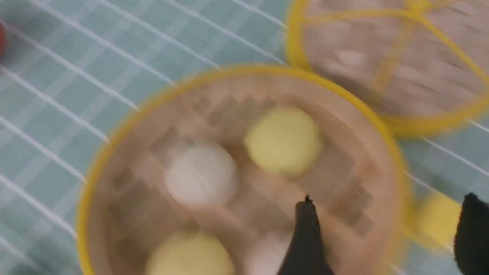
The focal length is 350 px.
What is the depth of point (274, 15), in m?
0.398
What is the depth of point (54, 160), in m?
0.370
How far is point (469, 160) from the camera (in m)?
0.294
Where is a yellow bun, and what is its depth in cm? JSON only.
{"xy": [284, 144], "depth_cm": 28.4}
